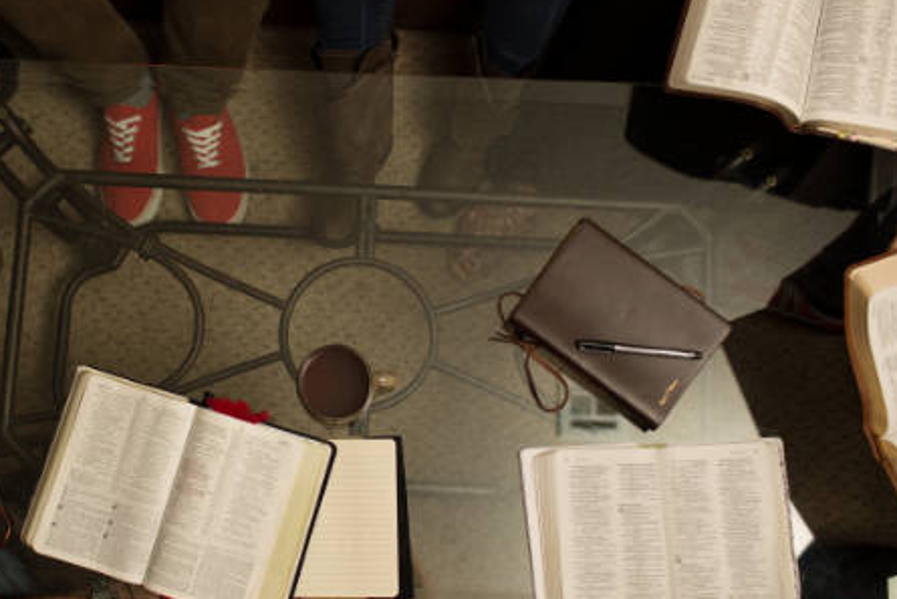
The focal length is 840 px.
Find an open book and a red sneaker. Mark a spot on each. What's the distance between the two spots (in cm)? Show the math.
Open book: pixel (176, 497), depth ≈ 93.4 cm
Red sneaker: pixel (132, 158), depth ≈ 122.1 cm
Difference in the image plane ≈ 44.3 cm
Depth difference = 122.1 - 93.4 = 28.7 cm
Straight-line distance = √(difference in the image plane² + depth difference²) = √(44.3² + 28.7²) = 52.8 cm
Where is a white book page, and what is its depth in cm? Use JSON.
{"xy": [224, 513], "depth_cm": 92.7}
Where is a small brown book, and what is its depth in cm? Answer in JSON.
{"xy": [619, 323], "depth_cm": 99.9}
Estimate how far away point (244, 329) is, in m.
1.13
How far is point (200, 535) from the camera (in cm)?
92.6
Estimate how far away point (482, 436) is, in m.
1.07
